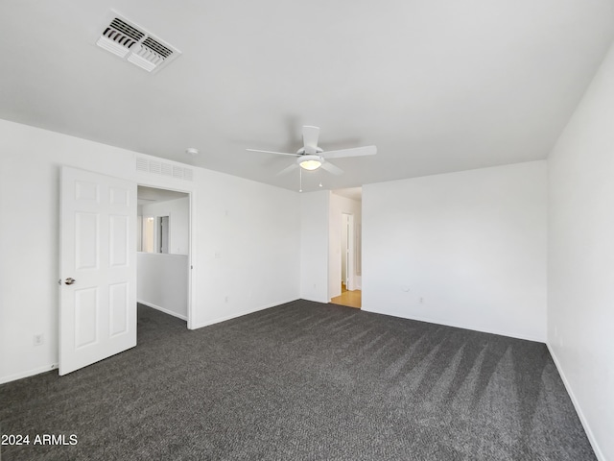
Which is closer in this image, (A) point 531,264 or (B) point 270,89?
(B) point 270,89

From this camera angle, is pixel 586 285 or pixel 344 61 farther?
pixel 586 285

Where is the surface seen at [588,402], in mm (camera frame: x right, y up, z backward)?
(2059, -1259, -1817)

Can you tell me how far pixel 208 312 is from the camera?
411 centimetres

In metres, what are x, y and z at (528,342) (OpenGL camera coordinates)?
(3.07, -1.55, -3.45)

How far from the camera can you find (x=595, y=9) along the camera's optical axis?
1.24m

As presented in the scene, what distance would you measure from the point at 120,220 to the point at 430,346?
14.1 ft

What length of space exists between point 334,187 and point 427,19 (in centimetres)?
409

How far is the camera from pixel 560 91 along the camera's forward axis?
194 centimetres

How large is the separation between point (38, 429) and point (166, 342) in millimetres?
1568

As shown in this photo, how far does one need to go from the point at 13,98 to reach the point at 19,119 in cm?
51

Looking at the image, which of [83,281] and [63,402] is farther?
[83,281]

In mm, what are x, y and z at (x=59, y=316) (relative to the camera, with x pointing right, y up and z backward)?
(-2588, -899, -2604)

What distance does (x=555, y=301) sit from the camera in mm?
2969

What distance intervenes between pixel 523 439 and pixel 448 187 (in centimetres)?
341

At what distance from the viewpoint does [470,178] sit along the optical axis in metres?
4.04

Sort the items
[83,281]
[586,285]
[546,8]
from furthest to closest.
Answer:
[83,281], [586,285], [546,8]

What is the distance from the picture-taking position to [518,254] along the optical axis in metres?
3.65

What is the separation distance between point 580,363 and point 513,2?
2.65 metres

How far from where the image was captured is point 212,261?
4.19 m

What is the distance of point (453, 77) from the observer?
176cm

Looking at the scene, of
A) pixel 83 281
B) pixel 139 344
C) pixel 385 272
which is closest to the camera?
pixel 83 281

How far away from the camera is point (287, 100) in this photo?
2061 mm
